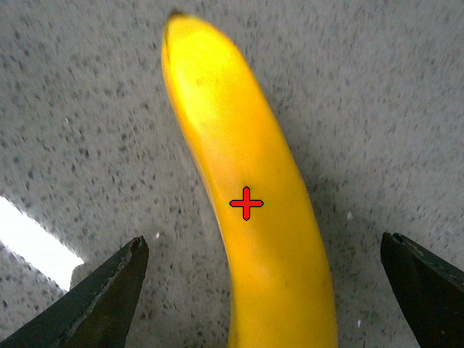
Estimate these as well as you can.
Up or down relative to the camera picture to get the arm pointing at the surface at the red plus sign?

Up.

